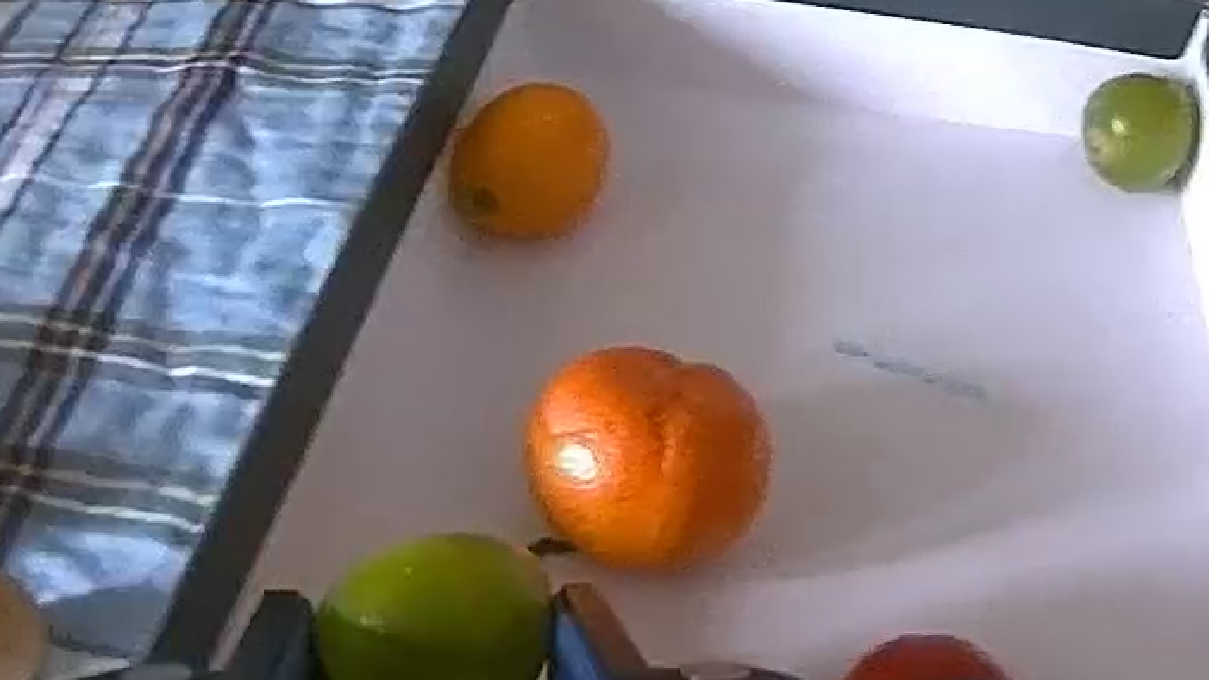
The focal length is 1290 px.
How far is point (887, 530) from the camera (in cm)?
21.2
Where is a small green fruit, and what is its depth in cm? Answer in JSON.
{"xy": [1140, 132], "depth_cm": 25.3}
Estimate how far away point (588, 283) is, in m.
0.262
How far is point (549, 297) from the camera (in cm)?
26.0
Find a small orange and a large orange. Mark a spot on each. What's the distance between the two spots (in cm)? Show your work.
Small orange: pixel (528, 157), depth ≈ 25.9 cm
Large orange: pixel (649, 459), depth ≈ 19.2 cm
Offset in the image plane ≈ 5.5 cm
Depth offset = 25.9 - 19.2 = 6.7 cm
Distance = √(offset in the image plane² + depth offset²) = √(5.5² + 6.7²) = 8.7 cm
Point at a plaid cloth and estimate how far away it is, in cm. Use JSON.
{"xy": [145, 59], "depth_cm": 34.5}
